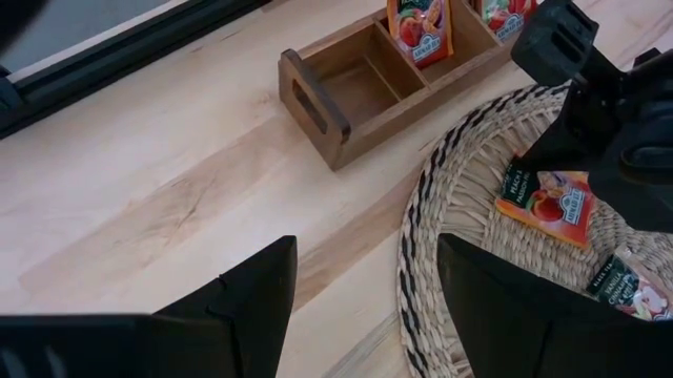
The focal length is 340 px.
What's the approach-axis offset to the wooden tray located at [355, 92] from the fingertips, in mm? about 194 millimeters
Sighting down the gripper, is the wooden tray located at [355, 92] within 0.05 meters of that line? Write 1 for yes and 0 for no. 1
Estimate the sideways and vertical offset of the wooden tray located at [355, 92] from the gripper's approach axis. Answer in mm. 3 millimeters to the right, then 37 millimeters up
